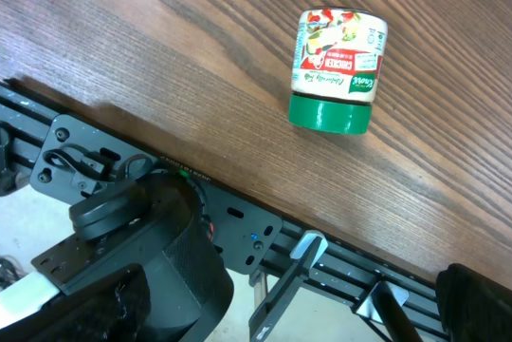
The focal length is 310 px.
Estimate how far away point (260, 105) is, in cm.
27.6
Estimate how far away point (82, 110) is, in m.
0.256
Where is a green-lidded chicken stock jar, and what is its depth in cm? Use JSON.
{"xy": [341, 36], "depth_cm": 20.6}
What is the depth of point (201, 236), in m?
0.152
